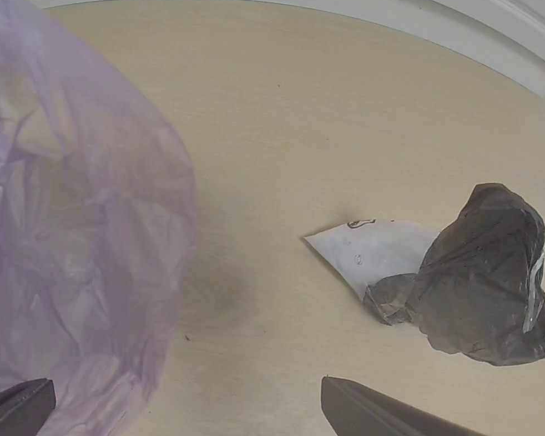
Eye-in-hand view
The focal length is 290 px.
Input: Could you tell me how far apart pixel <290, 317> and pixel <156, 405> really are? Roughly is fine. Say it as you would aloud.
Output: Fourteen centimetres
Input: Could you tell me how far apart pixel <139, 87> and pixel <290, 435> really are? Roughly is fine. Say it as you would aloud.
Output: Forty-four centimetres
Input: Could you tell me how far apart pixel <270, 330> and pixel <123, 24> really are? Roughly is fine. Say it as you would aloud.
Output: Fifty-four centimetres
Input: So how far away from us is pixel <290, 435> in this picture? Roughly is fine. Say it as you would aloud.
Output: Twenty-one centimetres
